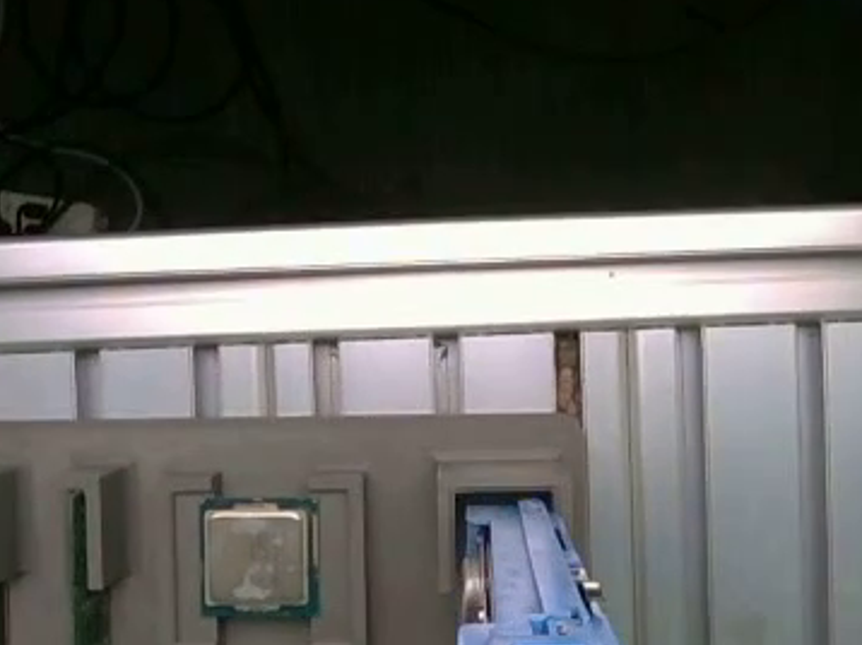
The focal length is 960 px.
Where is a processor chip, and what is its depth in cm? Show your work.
Position in the image: (256, 559)
Edge pixels: (201, 558), (319, 558)
Size in pixels = 319 − 201 = 118 px
True size ≈ 3.7 cm
Distance = focal length × true size / size in pixels = 960 × 3.7 / 118 = 30.1 cm
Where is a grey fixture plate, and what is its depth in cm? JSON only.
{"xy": [386, 456], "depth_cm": 30.6}
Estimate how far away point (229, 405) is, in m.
0.313
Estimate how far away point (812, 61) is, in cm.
111.8
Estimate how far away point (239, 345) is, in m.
0.313
